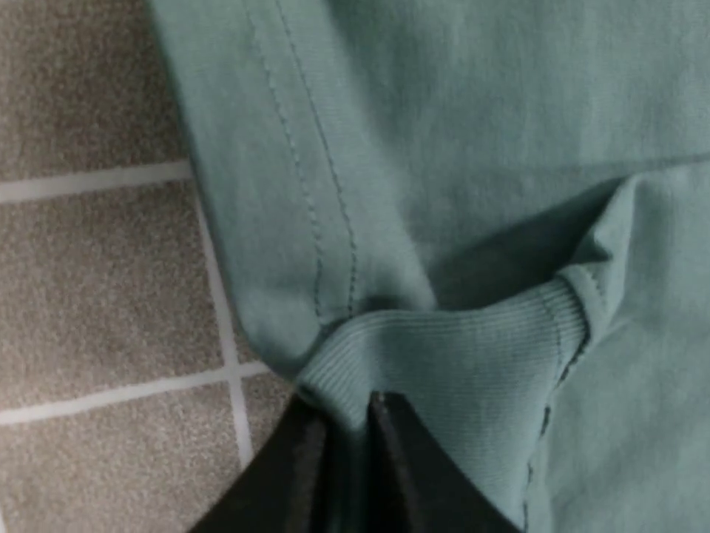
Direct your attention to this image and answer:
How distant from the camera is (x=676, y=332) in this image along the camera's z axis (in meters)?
0.153

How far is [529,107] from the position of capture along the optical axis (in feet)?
0.433

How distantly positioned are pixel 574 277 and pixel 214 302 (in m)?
0.071

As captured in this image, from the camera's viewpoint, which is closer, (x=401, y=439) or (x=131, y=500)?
(x=401, y=439)

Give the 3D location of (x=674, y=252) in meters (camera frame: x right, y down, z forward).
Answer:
(0.069, -0.003, 0.147)

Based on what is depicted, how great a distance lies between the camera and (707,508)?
0.168 meters

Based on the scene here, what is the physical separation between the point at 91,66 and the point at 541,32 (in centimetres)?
8.3

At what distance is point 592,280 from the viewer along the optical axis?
139 mm

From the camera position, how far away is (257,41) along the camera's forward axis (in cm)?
11.4

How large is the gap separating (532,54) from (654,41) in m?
0.028

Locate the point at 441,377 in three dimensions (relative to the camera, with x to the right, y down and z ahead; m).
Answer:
(0.016, 0.021, 0.124)

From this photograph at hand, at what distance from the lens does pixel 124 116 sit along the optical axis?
0.114 m

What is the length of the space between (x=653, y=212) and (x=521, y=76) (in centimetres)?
4.2

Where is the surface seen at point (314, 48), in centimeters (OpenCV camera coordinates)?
(-0.7, -3.8, 11.8)

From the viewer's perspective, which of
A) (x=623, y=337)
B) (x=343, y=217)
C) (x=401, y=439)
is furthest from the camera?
(x=623, y=337)

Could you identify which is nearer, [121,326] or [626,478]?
[121,326]

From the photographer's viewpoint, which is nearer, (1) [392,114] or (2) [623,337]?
(1) [392,114]

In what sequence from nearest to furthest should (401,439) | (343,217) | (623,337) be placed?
1. (401,439)
2. (343,217)
3. (623,337)

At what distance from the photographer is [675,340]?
0.154m

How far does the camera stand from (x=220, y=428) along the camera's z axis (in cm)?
13.2

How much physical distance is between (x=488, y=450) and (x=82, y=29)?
10.4cm

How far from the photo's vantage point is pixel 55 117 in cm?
11.1

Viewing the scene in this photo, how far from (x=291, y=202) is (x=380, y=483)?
0.165ft
